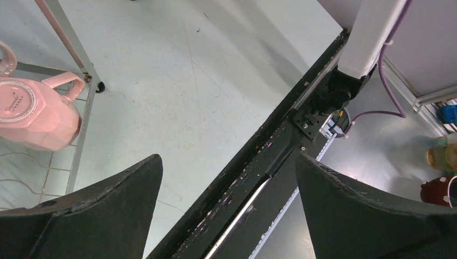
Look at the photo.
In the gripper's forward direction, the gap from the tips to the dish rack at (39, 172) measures 10.5 centimeters.
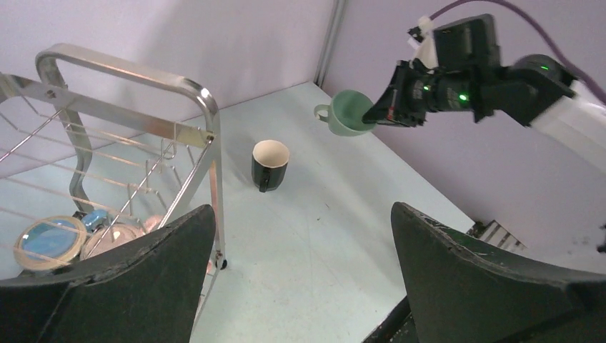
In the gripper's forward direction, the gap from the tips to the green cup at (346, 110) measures 36.5 centimeters.
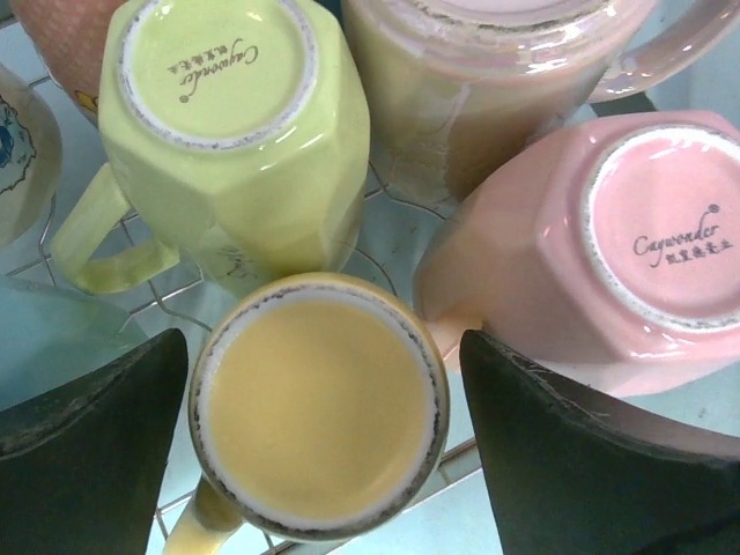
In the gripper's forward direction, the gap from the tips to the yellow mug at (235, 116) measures 2.0 centimeters.
